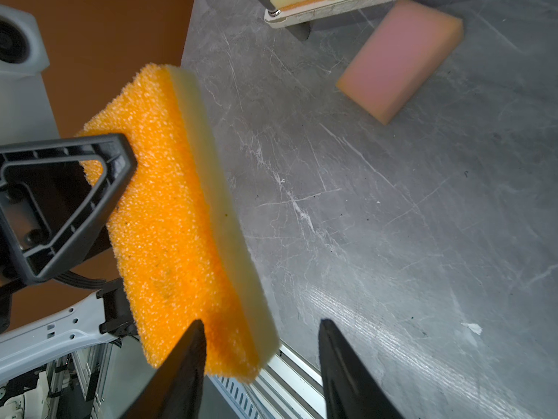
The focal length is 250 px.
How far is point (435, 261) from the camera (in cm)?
23.7
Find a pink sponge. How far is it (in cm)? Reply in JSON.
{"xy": [416, 36], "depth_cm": 24.3}
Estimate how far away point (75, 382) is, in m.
0.965
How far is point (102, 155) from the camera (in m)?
0.108
